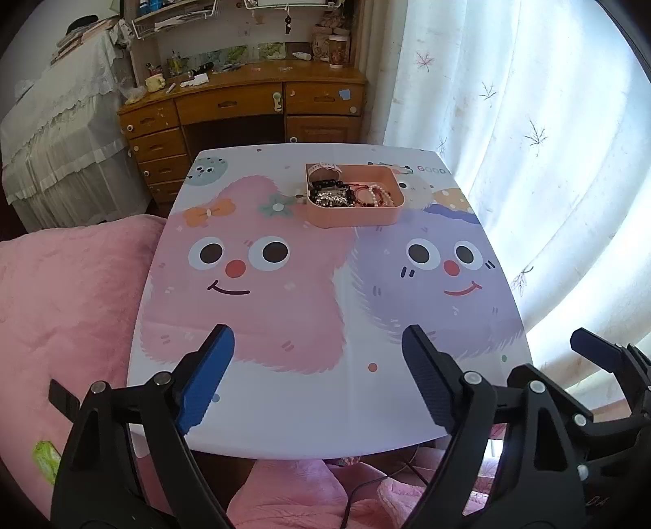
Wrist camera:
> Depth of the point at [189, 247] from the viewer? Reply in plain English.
Roughly 41.2 centimeters from the viewpoint.
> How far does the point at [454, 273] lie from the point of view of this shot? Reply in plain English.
40.0 centimeters from the camera.
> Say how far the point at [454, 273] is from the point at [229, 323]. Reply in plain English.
Around 38.3 centimeters.
